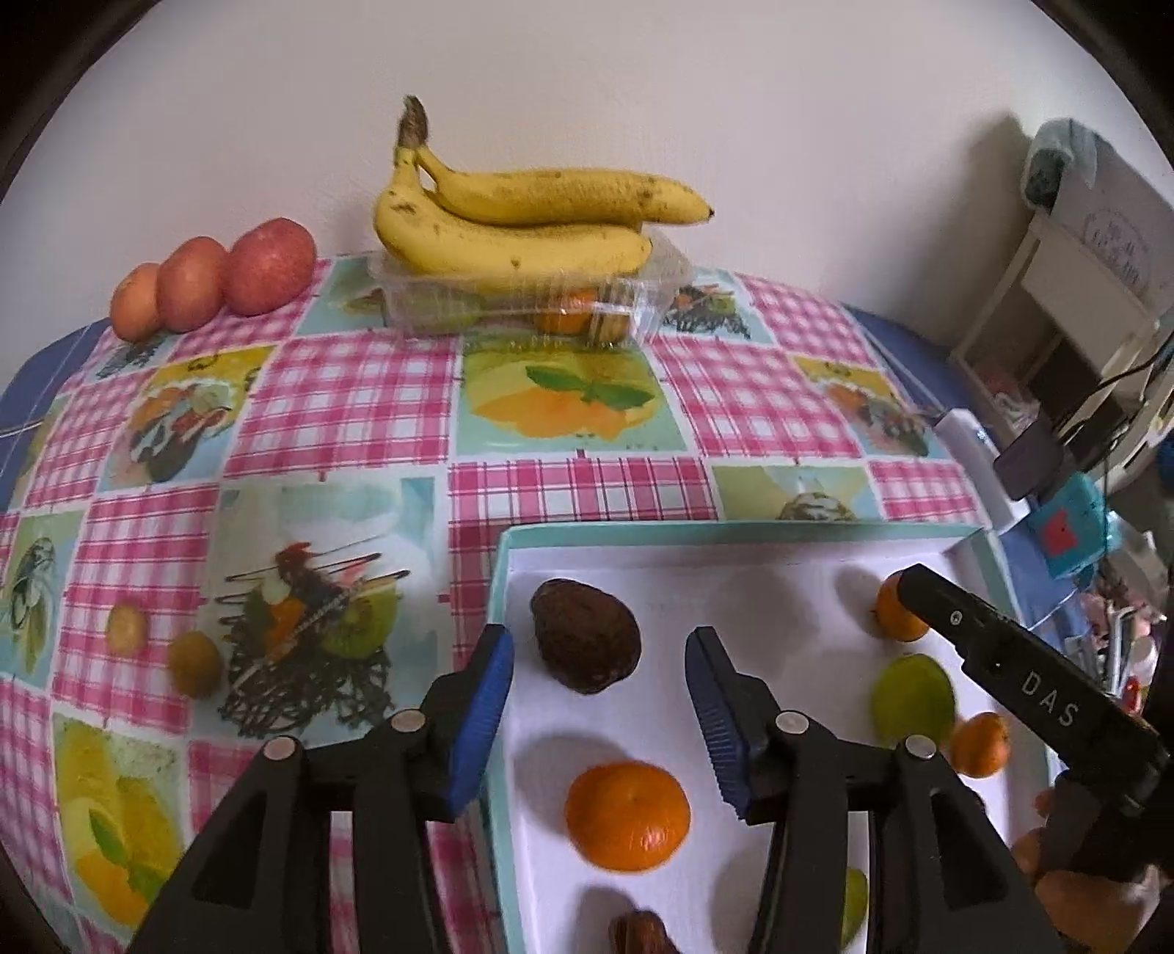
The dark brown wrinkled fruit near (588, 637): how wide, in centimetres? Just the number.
3.3

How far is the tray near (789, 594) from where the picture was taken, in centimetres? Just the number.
19.3

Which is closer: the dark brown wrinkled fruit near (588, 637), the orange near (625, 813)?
orange

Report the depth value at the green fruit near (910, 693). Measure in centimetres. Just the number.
14.3

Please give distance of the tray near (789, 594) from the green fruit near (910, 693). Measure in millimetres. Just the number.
75

